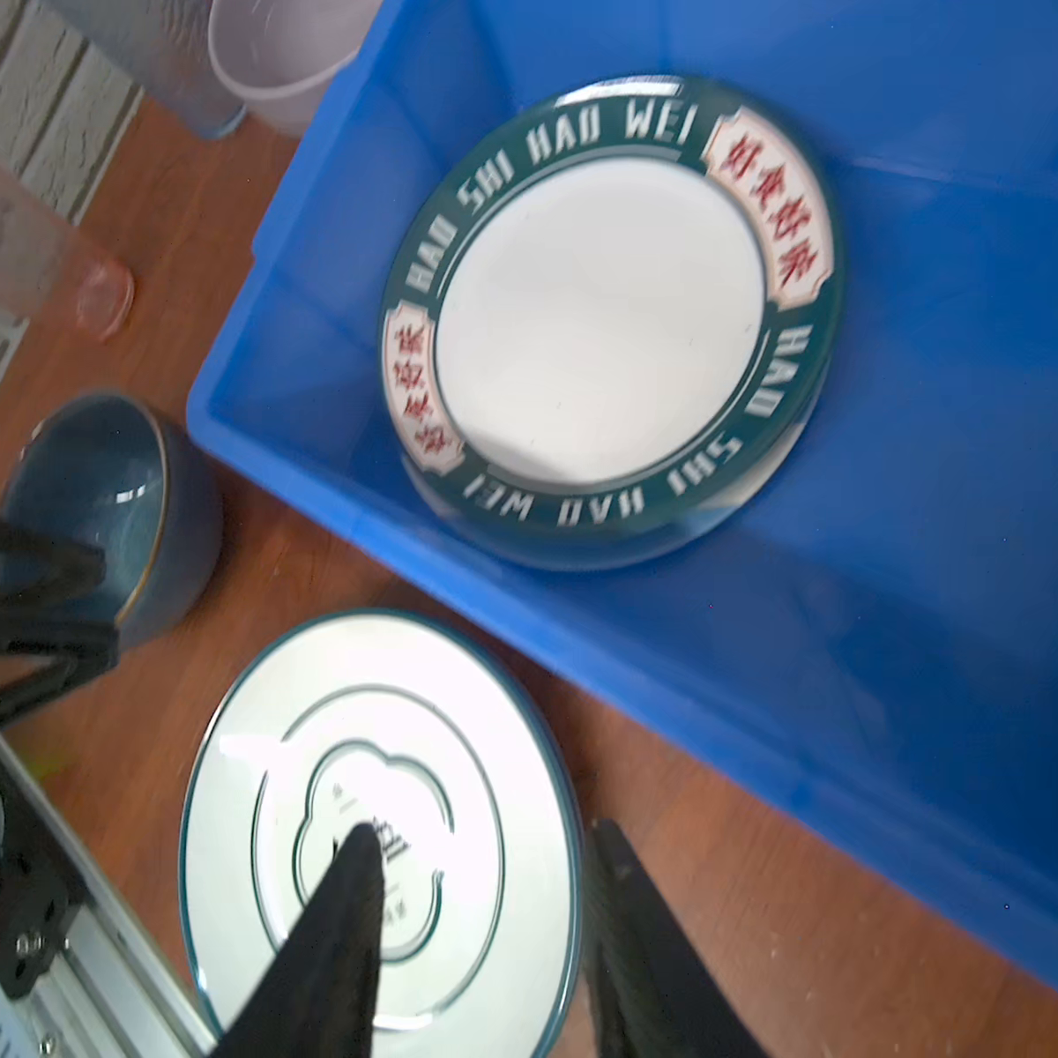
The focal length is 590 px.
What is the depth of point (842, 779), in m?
0.143
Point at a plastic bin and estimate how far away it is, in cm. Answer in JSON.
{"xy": [1012, 641], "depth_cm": 20.4}
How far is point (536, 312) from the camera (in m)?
0.281
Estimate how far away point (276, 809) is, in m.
0.304
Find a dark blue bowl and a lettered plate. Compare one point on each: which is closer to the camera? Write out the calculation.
Dark blue bowl: pixel (113, 482), depth ~ 36.8 cm
Lettered plate: pixel (613, 302), depth ~ 26.9 cm
Comparison: 26.9 < 36.8
Closer to the camera: lettered plate
